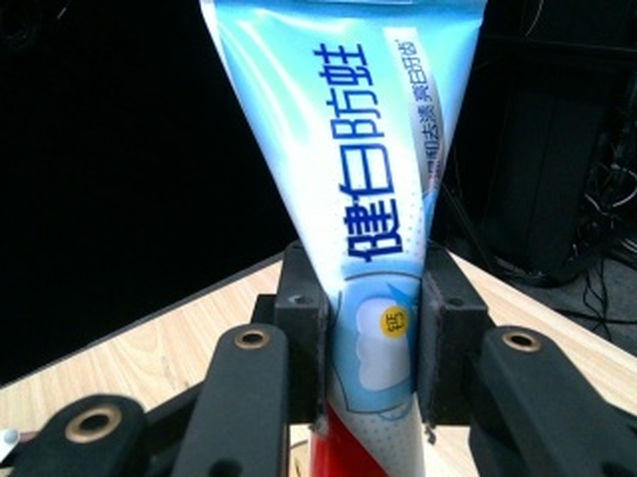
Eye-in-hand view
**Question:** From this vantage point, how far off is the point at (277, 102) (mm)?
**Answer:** 81 millimeters

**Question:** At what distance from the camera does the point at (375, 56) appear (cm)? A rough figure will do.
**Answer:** 8 centimeters

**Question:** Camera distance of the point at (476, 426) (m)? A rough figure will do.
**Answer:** 0.07 meters

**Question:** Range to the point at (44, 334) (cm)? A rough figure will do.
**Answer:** 85 centimeters

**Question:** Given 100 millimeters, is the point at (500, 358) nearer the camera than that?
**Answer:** yes

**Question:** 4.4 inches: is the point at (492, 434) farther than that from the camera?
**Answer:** no

